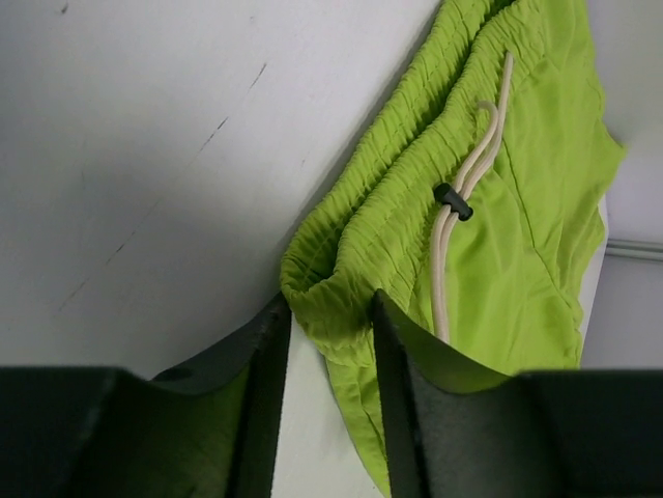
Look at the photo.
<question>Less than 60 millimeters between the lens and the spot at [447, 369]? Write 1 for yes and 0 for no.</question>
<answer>0</answer>
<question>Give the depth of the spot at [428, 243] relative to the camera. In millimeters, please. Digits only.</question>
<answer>182</answer>
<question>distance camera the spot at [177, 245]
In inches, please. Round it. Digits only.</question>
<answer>5</answer>
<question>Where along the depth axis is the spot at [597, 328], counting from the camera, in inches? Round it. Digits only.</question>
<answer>30</answer>
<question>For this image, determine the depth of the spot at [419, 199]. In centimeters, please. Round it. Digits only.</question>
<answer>18</answer>
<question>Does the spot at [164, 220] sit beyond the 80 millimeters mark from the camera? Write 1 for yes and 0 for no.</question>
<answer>1</answer>
